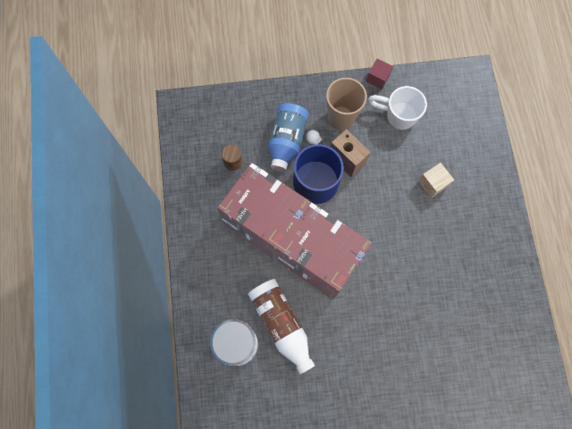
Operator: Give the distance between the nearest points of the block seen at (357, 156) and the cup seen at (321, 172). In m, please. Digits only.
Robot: 0.012
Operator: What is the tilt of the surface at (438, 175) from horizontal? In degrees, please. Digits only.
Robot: 0
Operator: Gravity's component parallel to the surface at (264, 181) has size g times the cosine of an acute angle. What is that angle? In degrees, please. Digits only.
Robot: 90
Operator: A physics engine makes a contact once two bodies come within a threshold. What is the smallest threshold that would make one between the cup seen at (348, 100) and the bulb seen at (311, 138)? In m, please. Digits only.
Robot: 0.033
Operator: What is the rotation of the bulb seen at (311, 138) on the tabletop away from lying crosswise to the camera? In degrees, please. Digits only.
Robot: 43
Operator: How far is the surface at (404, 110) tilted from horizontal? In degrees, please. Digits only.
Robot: 0
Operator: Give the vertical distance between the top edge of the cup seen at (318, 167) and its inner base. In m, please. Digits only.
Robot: 0.082
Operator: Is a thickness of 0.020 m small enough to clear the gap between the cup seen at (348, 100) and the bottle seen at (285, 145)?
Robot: Yes
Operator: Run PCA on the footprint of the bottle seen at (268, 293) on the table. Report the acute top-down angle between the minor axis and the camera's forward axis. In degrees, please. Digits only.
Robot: 61
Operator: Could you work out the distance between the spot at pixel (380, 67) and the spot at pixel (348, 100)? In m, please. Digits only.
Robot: 0.096
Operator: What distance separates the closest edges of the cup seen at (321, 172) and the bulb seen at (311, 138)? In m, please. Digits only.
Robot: 0.016
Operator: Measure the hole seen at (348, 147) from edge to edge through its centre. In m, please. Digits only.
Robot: 0.019
